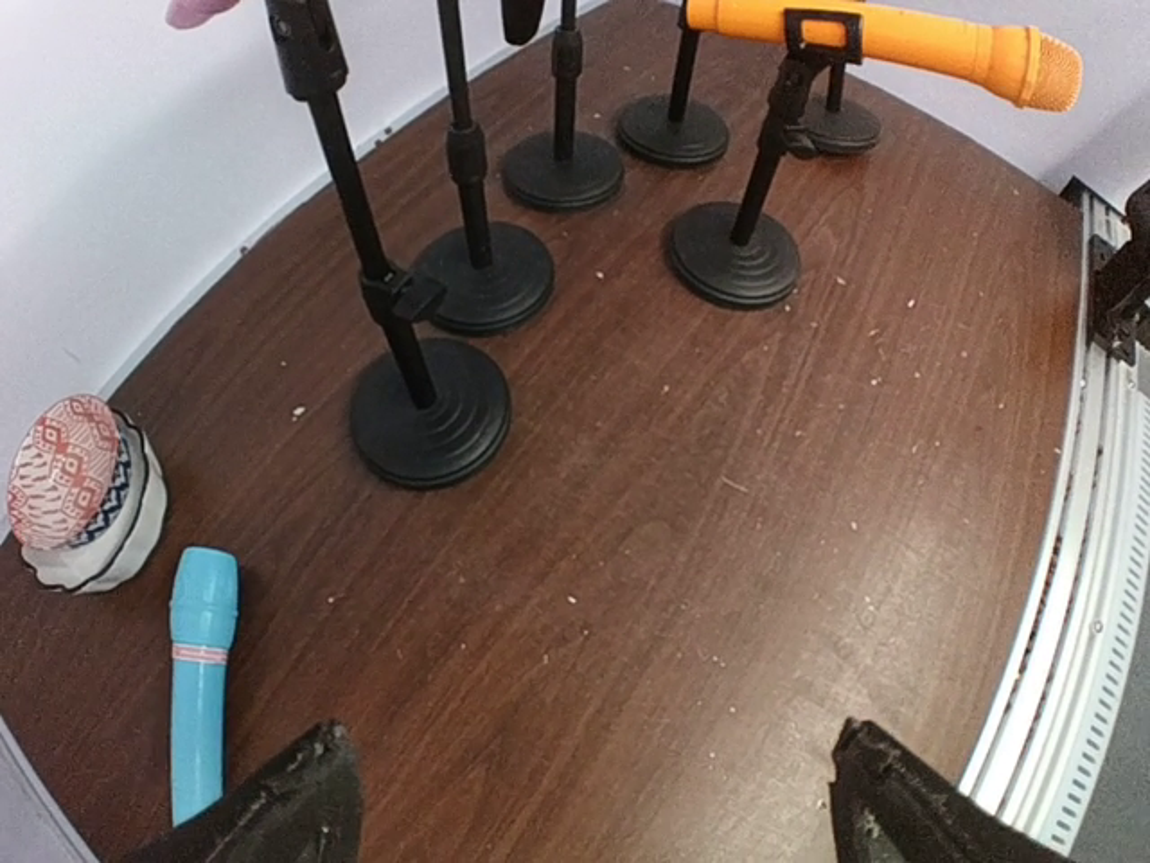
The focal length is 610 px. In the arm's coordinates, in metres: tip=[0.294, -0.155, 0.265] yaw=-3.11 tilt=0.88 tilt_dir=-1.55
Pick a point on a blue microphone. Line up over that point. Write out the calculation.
Blue microphone: at (205, 592)
Going straight down, the gripper lands at: (593, 738)
Offset right in the image ≈ -0.235 m
Offset up in the image ≈ 0.064 m
Image right, in the arm's axes = (cos(yaw), sin(yaw)) = (cos(-3.11), sin(-3.11)) = (-1.000, -0.032)
Image up, in the arm's axes = (-sin(yaw), cos(yaw)) = (0.032, -1.000)
Move = offset right · image right + offset up · image up = -0.235 · (-1.000, -0.032) + 0.064 · (0.032, -1.000) = (0.237, -0.056) m
Target = tip + move = (0.294, -0.155) + (0.237, -0.056) = (0.531, -0.211) m
Distance to move = √(0.237² + (-0.056)²) = 0.244 m
Lined up to begin with (within 0.02 m)? 0.244 ≥ 0.02, so no
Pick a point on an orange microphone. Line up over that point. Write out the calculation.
Orange microphone: at (1019, 63)
Going straight down, the gripper lands at: (593, 738)
Offset right in the image ≈ 0.223 m
Offset up in the image ≈ 0.285 m
Image right, in the arm's axes = (cos(yaw), sin(yaw)) = (cos(-3.11), sin(-3.11)) = (-1.000, -0.032)
Image up, in the arm's axes = (-sin(yaw), cos(yaw)) = (0.032, -1.000)
Move = offset right · image right + offset up · image up = 0.223 · (-1.000, -0.032) + 0.285 · (0.032, -1.000) = (-0.214, -0.292) m
Target = tip + move = (0.294, -0.155) + (-0.214, -0.292) = (0.080, -0.447) m
Distance to move = √((-0.214)² + (-0.292)²) = 0.362 m
Lined up to begin with (within 0.02 m)? 0.362 ≥ 0.02, so no
